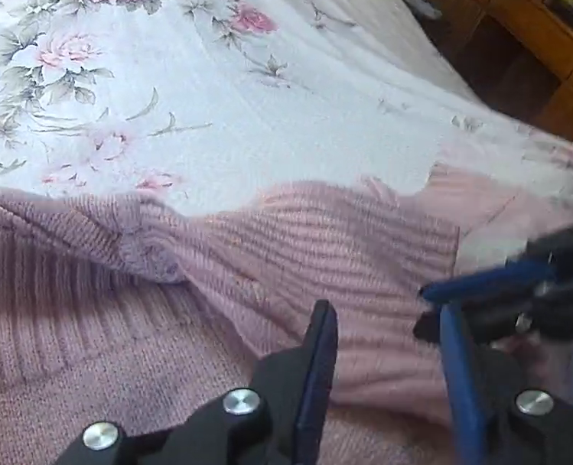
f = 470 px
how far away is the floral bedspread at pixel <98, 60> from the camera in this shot About 553 mm.
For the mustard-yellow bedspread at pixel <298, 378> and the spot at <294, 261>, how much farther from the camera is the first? I'd need a view that shows the mustard-yellow bedspread, and this one doesn't.
